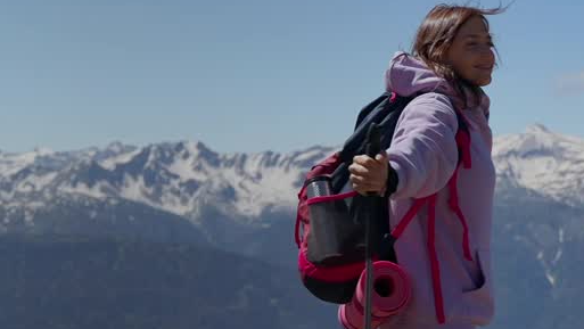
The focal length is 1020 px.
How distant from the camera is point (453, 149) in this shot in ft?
21.8

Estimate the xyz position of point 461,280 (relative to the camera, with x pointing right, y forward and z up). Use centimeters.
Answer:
(115, 682, -78)

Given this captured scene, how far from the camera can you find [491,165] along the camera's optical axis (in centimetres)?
693

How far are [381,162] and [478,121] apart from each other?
1.18 m

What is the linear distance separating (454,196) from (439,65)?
975 mm

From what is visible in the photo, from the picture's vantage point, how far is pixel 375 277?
6814mm

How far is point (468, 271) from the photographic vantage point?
22.4ft

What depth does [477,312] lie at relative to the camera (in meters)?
6.73

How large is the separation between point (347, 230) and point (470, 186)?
90 centimetres

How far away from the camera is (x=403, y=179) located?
636cm

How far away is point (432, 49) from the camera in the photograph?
727 centimetres

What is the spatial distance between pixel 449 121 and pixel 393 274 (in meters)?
1.09

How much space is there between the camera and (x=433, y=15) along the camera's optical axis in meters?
7.42

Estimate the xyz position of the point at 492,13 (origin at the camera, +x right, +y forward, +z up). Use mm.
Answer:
(1440, 7291, 1094)

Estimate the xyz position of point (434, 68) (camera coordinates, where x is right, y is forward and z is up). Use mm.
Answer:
(1006, 7182, 678)

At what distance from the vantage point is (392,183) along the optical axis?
636 centimetres
